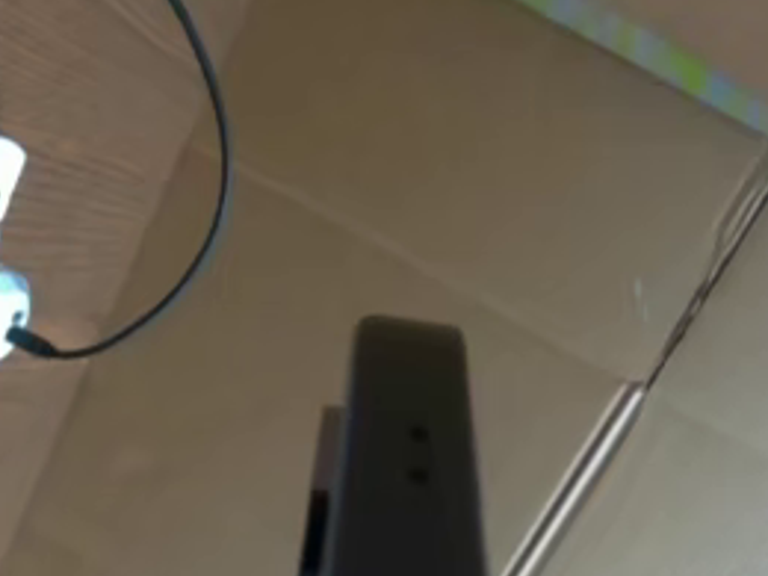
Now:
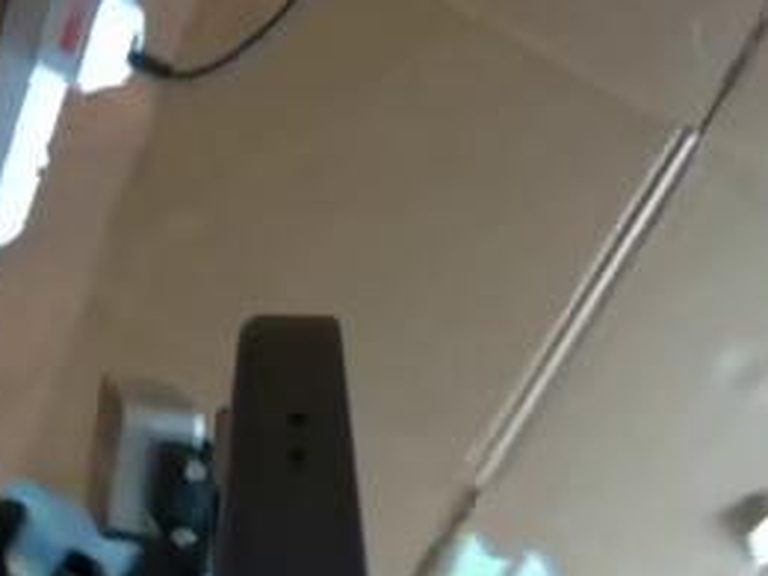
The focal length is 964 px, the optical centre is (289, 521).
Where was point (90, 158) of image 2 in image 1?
[13, 396]
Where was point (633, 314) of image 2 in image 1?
[584, 564]
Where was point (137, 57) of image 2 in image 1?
[19, 334]
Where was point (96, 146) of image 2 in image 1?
[20, 383]
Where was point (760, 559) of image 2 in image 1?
out of view
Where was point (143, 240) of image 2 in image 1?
[80, 467]
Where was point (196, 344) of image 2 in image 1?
[130, 573]
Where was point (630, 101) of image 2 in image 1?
[575, 355]
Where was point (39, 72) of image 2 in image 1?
out of view
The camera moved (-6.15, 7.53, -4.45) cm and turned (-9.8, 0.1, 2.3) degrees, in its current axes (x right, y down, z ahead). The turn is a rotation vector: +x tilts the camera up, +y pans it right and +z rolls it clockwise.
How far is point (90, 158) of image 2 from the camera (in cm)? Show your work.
Match in image 1: (13, 396)
Lens distortion: small
Corrected for the turn = (13, 396) rotated by (9.8, -0.1, -2.3) degrees = (-7, 235)
Shift in x = -7 − 90 = -97 px
Pixels from centre = -7 − 289 = -296 px
Depth = (focal length × move right − pixels from centre × move ahead) ÷ shift = (964 × (-6.15) − (-296) × (-4.45)) ÷ (-97) = (-5928.6 − 1317.2) ÷ (-97) = -7245.8 ÷ (-97) = 74.7 cm
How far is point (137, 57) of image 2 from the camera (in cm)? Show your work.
Match in image 1: (19, 334)
Lens distortion: small
Corrected for the turn = (19, 334) rotated by (9.8, -0.1, -2.3) degrees = (-7, 167)
Shift in x = -7 − 137 = -144 px
Pixels from centre = -7 − 289 = -296 px
Depth = (focal length × move right − pixels from centre × move ahead) ÷ shift = (964 × (-6.15) − (-296) × (-4.45)) ÷ (-144) = (-5928.6 − 1317.2) ÷ (-144) = -7245.8 ÷ (-144) = 50.3 cm
